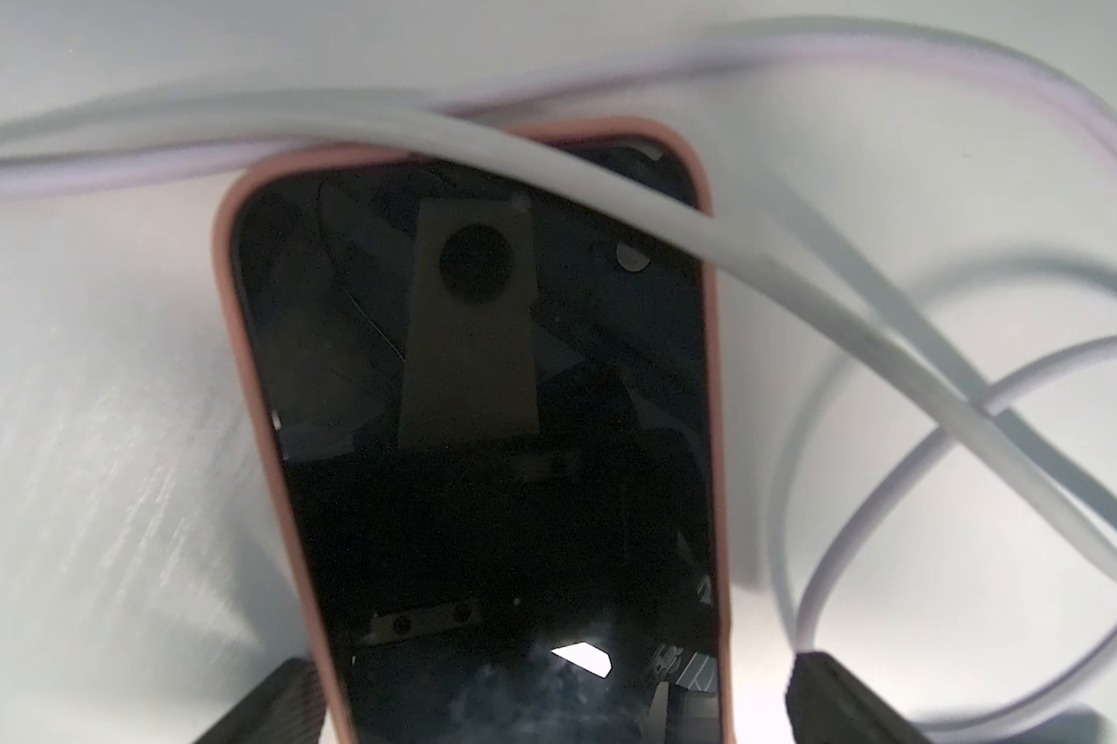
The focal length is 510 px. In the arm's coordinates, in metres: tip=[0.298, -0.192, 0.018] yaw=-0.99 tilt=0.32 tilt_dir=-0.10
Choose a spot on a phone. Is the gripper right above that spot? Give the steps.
Phone: at (493, 668)
Where the gripper would land: (555, 655)
Gap right in the picture ≈ -0.012 m
Gap up in the picture ≈ -0.002 m
Picture right, in the arm's axes = (cos(yaw), sin(yaw)) = (cos(-0.99), sin(-0.99)) = (0.549, -0.836)
Picture up, in the arm's axes = (-sin(yaw), cos(yaw)) = (0.836, 0.549)
Move = gap right × picture right + gap up × picture up = -0.012 × (0.549, -0.836) + (-0.002) × (0.836, 0.549) = (-0.008, 0.009) m
Goal = tip + move = (0.298, -0.192) + (-0.008, 0.009) = (0.290, -0.183) m
Length of the move = √((-0.008)² + 0.009²) = 0.012 m
Lined up (within 0.02 m)? 0.012 < 0.02, so yes
